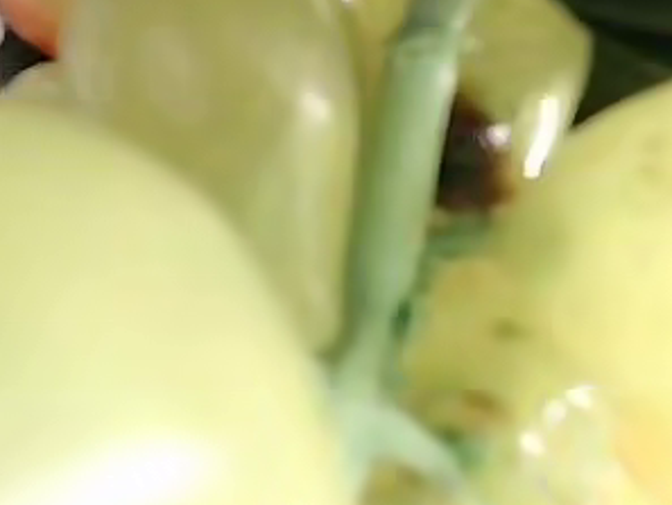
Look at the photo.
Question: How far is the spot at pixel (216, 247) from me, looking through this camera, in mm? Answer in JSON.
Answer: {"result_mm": 67}

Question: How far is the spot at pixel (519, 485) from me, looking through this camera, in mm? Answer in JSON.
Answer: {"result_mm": 75}

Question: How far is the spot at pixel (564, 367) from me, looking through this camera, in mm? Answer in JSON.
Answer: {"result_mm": 82}

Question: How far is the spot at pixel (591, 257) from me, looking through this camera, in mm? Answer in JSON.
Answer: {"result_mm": 82}

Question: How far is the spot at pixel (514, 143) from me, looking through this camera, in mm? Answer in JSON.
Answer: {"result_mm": 81}

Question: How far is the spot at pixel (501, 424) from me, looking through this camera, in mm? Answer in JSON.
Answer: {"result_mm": 75}

